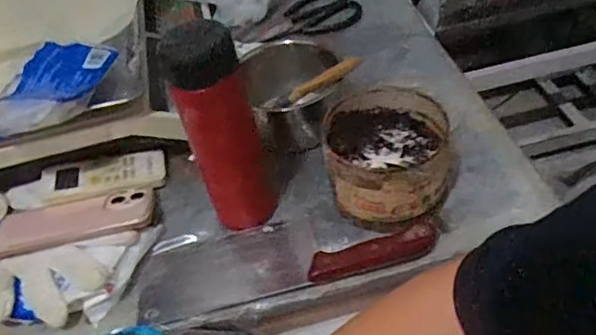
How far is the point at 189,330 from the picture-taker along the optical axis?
507mm

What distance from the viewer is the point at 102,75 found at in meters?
0.596

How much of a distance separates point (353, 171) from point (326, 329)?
16.6cm

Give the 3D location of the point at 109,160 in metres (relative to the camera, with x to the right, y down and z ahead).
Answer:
(-0.221, -0.008, 0.655)

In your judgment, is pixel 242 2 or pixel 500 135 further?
pixel 242 2

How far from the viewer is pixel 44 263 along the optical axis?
21.48 inches

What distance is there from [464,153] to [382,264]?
0.583ft

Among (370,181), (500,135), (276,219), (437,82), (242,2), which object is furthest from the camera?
(242,2)

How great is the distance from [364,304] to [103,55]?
1.280 feet

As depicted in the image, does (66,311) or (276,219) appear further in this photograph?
(276,219)

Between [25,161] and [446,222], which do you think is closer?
[446,222]

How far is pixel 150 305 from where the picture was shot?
531 mm

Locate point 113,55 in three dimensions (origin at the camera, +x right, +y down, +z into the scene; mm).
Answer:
(-207, -125, 623)

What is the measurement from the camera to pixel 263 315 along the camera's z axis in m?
0.524

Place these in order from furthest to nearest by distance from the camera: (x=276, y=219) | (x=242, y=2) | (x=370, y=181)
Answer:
(x=242, y=2)
(x=276, y=219)
(x=370, y=181)

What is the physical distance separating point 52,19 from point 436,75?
546 millimetres

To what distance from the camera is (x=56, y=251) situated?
554 millimetres

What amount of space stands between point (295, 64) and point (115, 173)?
258 mm

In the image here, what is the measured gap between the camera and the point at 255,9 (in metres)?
0.891

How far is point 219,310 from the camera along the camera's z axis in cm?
51.5

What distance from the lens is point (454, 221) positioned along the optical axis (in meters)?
0.552

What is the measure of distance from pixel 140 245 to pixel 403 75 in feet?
1.307

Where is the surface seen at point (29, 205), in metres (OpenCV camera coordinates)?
(-0.303, 0.043, 0.633)
